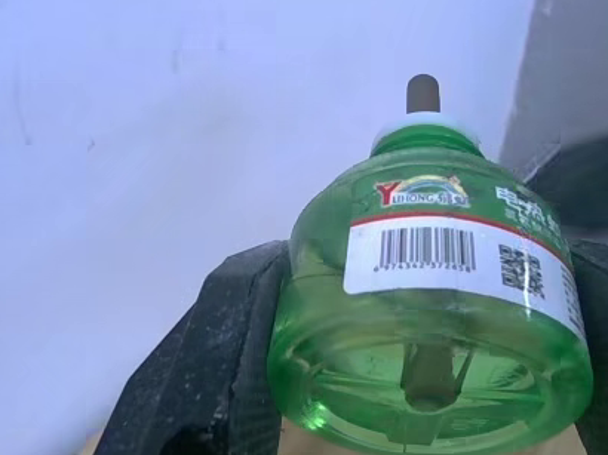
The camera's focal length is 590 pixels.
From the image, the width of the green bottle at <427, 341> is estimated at 46 mm.
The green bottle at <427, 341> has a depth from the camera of 67 mm.
